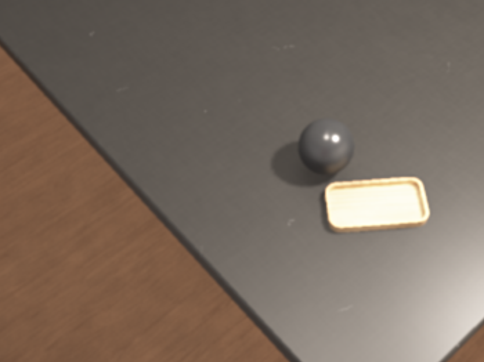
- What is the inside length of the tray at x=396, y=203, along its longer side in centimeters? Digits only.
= 9.1
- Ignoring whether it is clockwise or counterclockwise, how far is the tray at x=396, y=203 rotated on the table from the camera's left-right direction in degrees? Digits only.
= 2
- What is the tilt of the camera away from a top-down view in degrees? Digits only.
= 35
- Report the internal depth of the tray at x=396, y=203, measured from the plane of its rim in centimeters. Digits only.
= 0.8
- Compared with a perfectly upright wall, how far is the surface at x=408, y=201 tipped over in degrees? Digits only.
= 90
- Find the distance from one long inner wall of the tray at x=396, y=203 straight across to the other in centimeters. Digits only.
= 4.6
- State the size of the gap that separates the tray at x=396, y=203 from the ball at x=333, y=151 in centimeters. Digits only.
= 1.0
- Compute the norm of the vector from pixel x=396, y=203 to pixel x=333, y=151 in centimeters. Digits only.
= 8.3
